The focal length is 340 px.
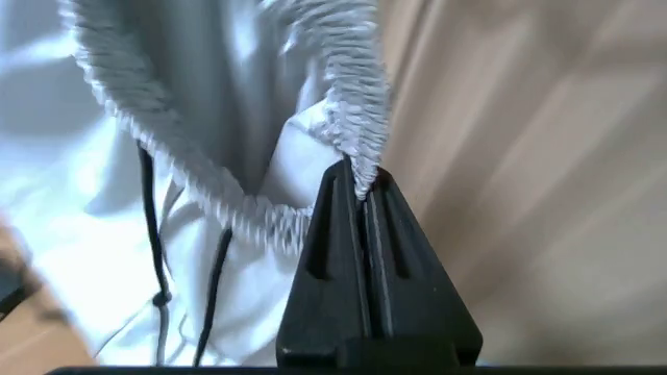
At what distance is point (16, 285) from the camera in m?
0.976
